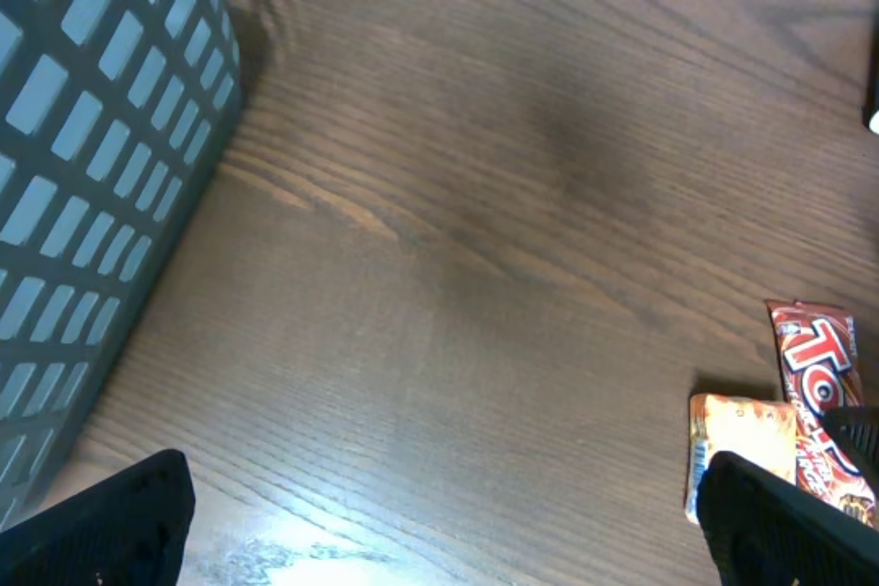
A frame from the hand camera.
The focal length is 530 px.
Only counting the approach direction, the brown-and-red chocolate bar is forward of the fingertip plane by 22.1 cm.
The side-to-side move that centers the gripper on the brown-and-red chocolate bar is 23.8 cm right.
